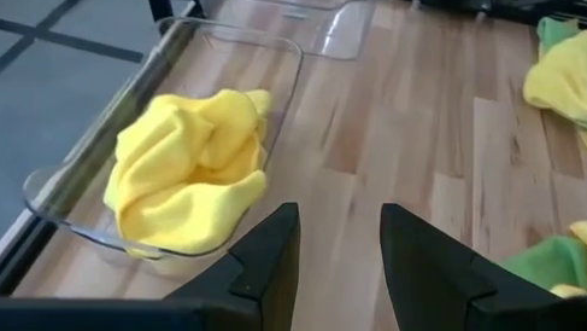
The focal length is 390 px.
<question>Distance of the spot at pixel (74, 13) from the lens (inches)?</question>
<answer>~80.7 inches</answer>
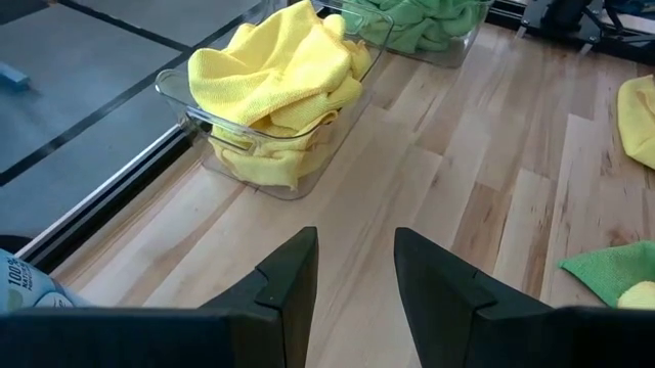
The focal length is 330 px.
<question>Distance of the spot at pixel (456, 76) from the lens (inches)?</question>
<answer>~20.3 inches</answer>
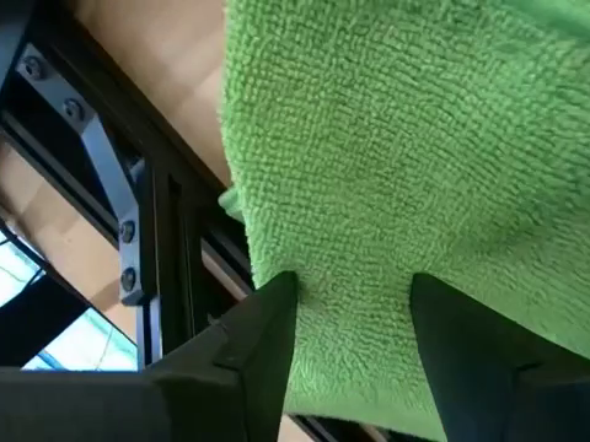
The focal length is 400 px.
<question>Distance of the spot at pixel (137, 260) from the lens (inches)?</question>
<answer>~6.3 inches</answer>
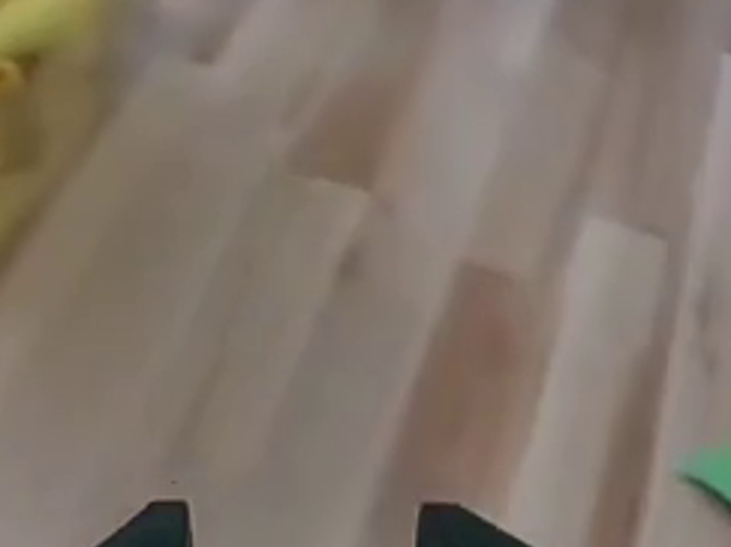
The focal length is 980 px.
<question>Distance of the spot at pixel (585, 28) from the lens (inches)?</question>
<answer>~20.9 inches</answer>
